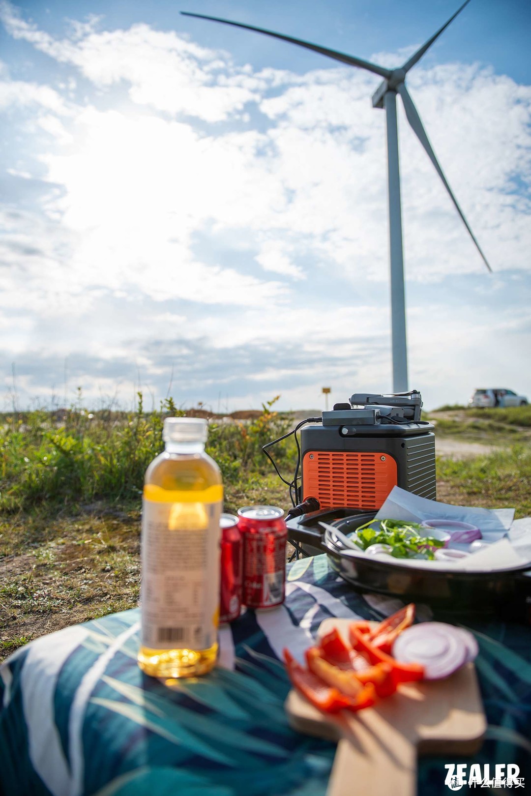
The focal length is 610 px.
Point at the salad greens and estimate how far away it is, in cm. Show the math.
Position in the image: (397, 538)
Edge pixels: (349, 534), (443, 546)
Size in pixels = sqrt((443 - 349)^2 + (546 - 534)^2) = 95 px
Actual size: about 12.1 cm
Distance from the camera = focal length * actual size / size in pixels = 610 * 12.1 / 95 = 77.7 cm
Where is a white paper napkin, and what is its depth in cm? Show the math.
Position in the image: (446, 512)
Edge pixels: (384, 504), (510, 524)
Size in pixels = sqrt((510 - 384)^2 + (524 - 504)^2) = 128 px
Actual size: about 18.9 cm
Distance from the camera = focal length * actual size / size in pixels = 610 * 18.9 / 128 = 90.1 cm
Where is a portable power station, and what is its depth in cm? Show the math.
Position in the image: (367, 452)
Edge pixels: (294, 479), (432, 428)
Size in pixels = sqrt((432 - 294)^2 + (479 - 428)^2) = 147 px
Actual size: about 28.8 cm
Distance from the camera = focal length * actual size / size in pixels = 610 * 28.8 / 147 = 119.5 cm
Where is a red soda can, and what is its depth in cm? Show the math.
Position in the image: (231, 568)
Edge pixels: (230, 621), (231, 514)
Size in pixels = sqrt((231 - 230)^2 + (621 - 514)^2) = 107 px
Actual size: about 11.3 cm
Distance from the camera = focal length * actual size / size in pixels = 610 * 11.3 / 107 = 64.4 cm
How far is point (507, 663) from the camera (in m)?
0.59
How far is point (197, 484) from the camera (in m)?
0.57
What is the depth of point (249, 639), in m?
0.62
